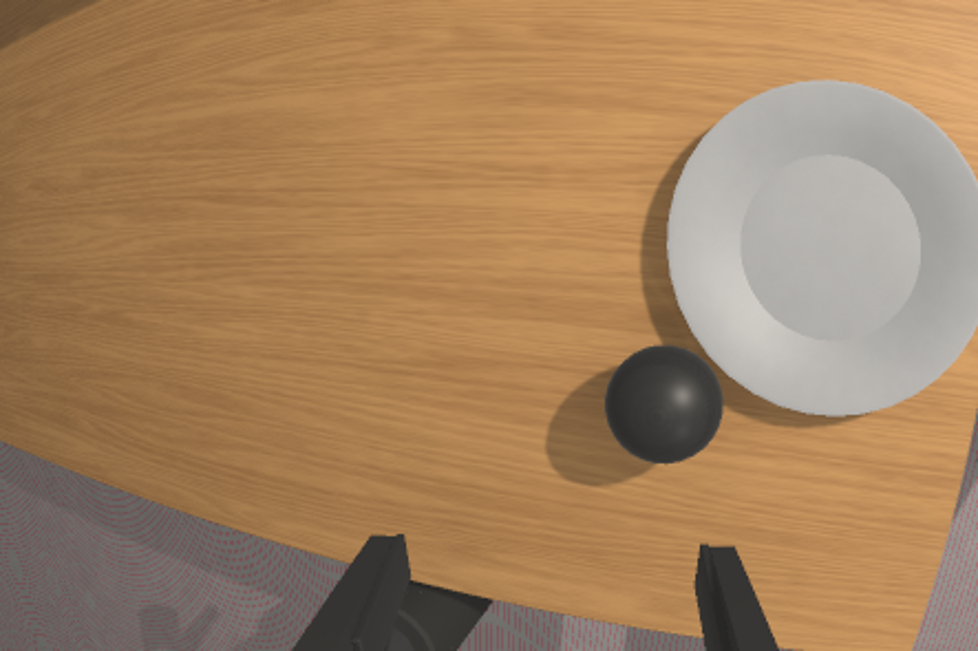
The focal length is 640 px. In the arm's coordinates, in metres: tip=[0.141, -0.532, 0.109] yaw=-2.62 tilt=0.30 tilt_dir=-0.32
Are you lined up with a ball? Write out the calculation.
Ball: pixel (663, 404)
Spot straight below the gripper: (640, 416)
Error right in the picture ≈ 0.012 m
Error up in the picture ≈ 0.007 m
Picture right, in the arm's axes = (cos(yaw), sin(yaw)) = (cos(-2.62), sin(-2.62)) = (-0.867, -0.498)
Picture up, in the arm's axes = (-sin(yaw), cos(yaw)) = (0.498, -0.867)
Move = error right × picture right + error up × picture up = 0.012 × (-0.867, -0.498) + 0.007 × (0.498, -0.867) = (-0.007, -0.012) m
Goal = tip + move = (0.141, -0.532) + (-0.007, -0.012) = (0.134, -0.544) m
Distance to move = √((-0.007)² + (-0.012)²) = 0.014 m
Lined up (within 0.02 m)? 0.014 < 0.02, so yes
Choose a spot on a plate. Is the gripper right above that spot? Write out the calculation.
Plate: pixel (831, 248)
Spot straight below the gripper: (640, 416)
Error right in the picture ≈ 0.103 m
Error up in the picture ≈ 0.093 m
Picture right, in the arm's axes = (cos(yaw), sin(yaw)) = (cos(-2.62), sin(-2.62)) = (-0.867, -0.498)
Picture up, in the arm's axes = (-sin(yaw), cos(yaw)) = (0.498, -0.867)
Move = error right × picture right + error up × picture up = 0.103 × (-0.867, -0.498) + 0.093 × (0.498, -0.867) = (-0.043, -0.132) m
Goal = tip + move = (0.141, -0.532) + (-0.043, -0.132) = (0.098, -0.664) m
Distance to move = √((-0.043)² + (-0.132)²) = 0.139 m
Lined up (within 0.02 m)? 0.139 ≥ 0.02, so no
